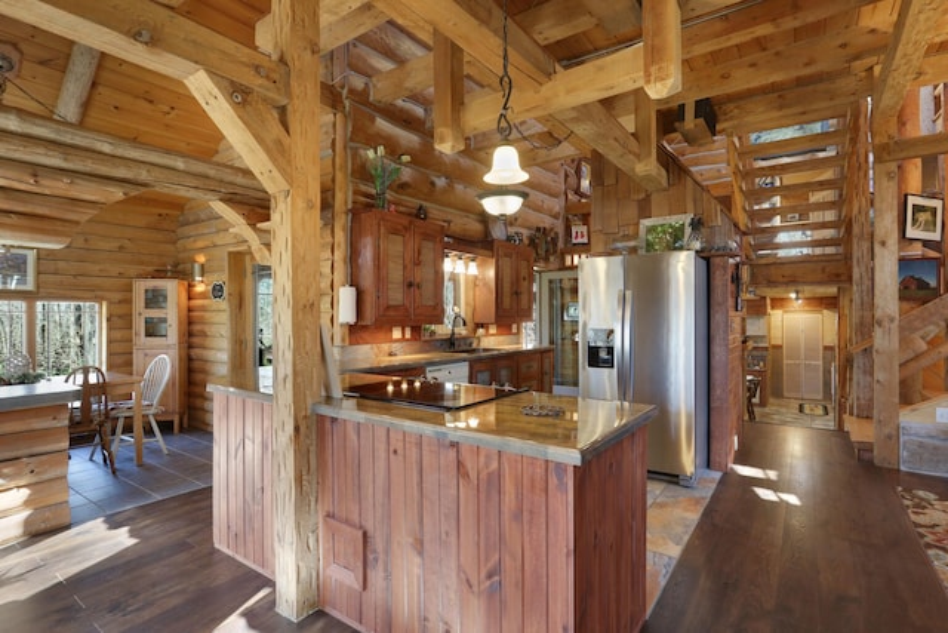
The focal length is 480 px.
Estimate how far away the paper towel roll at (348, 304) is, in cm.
394.1
